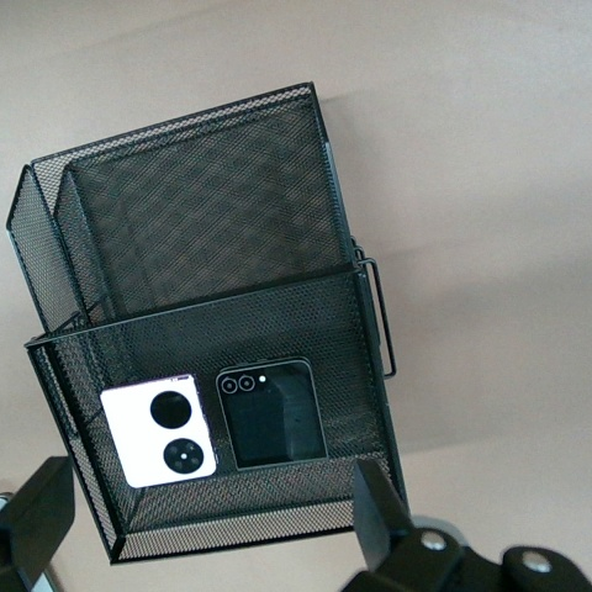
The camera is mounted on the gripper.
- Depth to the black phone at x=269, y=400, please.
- Its depth is about 352 millimeters.
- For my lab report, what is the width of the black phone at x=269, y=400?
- Best guess: 69 millimeters.
